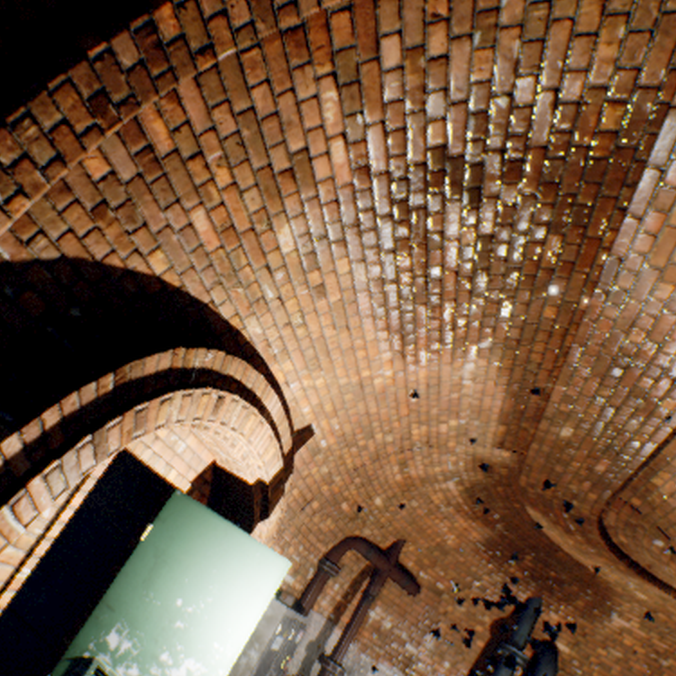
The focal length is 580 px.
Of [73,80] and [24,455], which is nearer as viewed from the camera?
[73,80]

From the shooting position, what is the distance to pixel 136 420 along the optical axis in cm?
268

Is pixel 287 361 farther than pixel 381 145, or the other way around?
pixel 287 361

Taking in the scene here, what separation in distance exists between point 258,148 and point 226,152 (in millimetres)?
158

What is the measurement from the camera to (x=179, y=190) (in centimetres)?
254

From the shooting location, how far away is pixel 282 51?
2.32 meters

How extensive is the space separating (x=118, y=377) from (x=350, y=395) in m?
2.68

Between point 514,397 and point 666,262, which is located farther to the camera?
point 514,397

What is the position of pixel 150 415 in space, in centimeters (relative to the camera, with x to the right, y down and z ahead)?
(-95, 39, 276)

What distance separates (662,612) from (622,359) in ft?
18.4

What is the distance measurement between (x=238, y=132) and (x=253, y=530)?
136 inches

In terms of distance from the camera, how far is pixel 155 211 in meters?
2.53

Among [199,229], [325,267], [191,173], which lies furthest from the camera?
[325,267]

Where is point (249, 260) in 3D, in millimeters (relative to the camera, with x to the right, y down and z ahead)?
(-500, -421, 3129)

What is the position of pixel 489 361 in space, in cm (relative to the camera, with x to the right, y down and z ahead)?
(117, 19, 479)

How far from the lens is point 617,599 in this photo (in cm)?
837

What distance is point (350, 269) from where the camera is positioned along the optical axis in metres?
3.58

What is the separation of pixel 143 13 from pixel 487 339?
11.0 ft

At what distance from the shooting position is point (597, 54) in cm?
253

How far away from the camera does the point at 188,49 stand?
2.01 m

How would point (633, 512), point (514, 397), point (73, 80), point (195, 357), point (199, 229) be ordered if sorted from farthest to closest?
point (633, 512) > point (514, 397) > point (195, 357) > point (199, 229) > point (73, 80)

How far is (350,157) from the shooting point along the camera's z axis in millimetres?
2879

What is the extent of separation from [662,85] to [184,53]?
1921 mm
